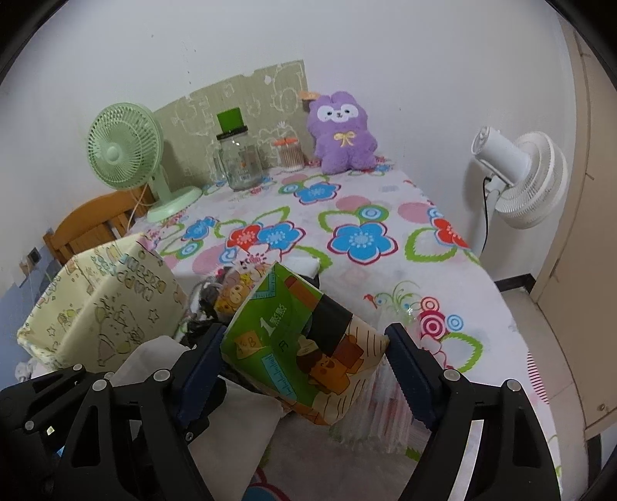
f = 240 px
Can you tell how far the spot at (x=133, y=130) is from the camera? No need to be exact. Reply in plain English.
The camera is 33 centimetres from the spot at (x=133, y=130).

How far is it from the spot at (x=425, y=159) over to the spot at (x=292, y=104)? No need to be exact. Reply in plain English.
39 centimetres or so.

Work out which of the spot at (x=268, y=64) and the spot at (x=425, y=159) is closer to the camera. Reply in plain English.
The spot at (x=268, y=64), it seems.

